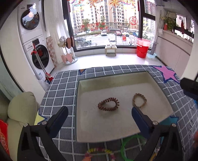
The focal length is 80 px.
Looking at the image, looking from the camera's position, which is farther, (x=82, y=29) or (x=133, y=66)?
(x=82, y=29)

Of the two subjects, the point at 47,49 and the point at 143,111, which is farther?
the point at 47,49

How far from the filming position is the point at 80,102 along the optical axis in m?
0.24

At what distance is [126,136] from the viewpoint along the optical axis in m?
0.13

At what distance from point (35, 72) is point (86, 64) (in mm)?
1029

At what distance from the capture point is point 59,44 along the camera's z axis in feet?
4.38

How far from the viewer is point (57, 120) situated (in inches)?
2.81

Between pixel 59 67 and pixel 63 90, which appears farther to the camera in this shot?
pixel 59 67

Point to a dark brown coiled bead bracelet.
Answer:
(108, 104)

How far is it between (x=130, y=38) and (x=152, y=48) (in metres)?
0.65

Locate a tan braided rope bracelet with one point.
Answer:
(139,100)

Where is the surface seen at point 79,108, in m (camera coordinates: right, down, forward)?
(-0.061, 0.071, 0.216)

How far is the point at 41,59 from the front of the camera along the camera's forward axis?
3.570 feet

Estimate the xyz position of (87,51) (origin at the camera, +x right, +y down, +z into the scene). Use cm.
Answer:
(-31.1, -84.5, 178.9)

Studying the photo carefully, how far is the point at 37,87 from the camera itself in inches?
29.14

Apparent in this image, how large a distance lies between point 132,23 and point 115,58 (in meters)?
1.08

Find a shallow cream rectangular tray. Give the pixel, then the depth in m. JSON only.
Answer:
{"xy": [79, 111], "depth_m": 0.205}

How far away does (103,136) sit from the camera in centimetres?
15.8

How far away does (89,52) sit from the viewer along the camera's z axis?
181.3cm

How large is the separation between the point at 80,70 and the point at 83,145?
1.068ft
